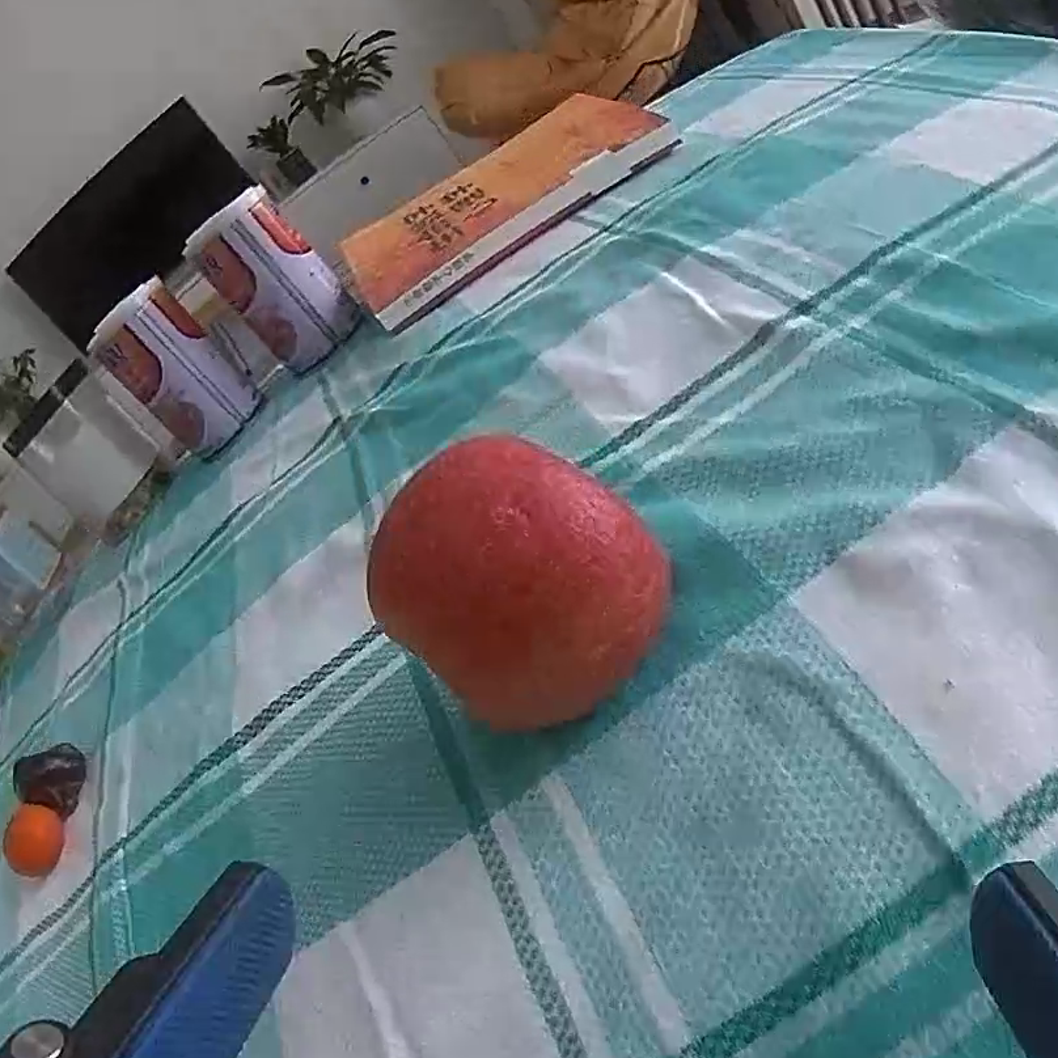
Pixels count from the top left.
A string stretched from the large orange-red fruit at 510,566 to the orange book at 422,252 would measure 36 cm.
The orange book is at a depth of 43 cm.
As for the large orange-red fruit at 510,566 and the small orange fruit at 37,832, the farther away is the small orange fruit.
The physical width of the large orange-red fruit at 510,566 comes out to 7 cm.
